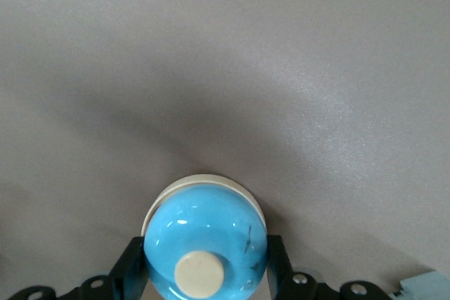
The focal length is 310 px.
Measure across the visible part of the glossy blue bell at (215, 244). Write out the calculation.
Physical size ≈ 5.3 cm
Opposite edges: (144, 244), (266, 244)
Apparent size = 266 − 144 = 122 px
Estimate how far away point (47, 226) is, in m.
0.175
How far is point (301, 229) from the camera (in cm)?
16.3
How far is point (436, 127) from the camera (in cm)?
15.4
